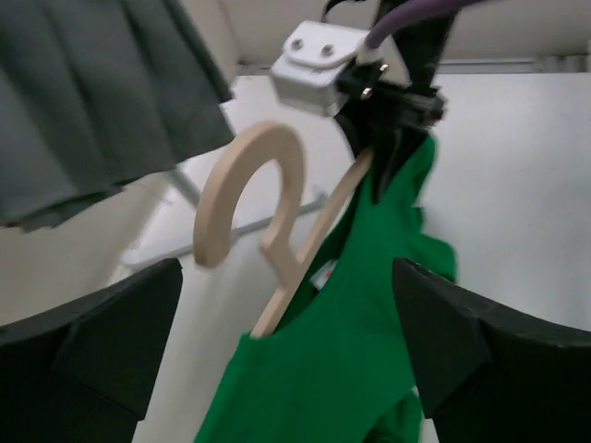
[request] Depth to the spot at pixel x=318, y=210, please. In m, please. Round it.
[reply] About 0.60 metres
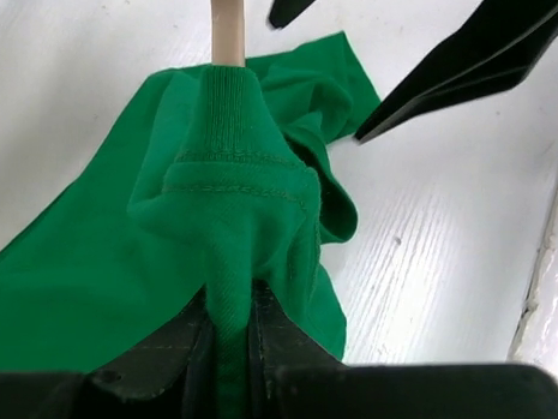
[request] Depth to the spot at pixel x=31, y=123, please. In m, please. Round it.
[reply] About 0.35 metres
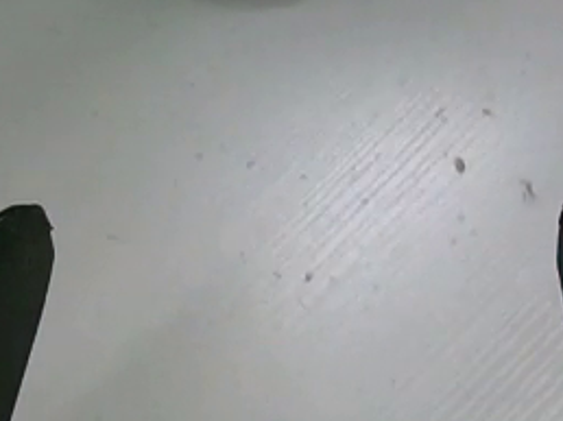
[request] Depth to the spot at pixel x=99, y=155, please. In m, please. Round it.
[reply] About 0.33 metres
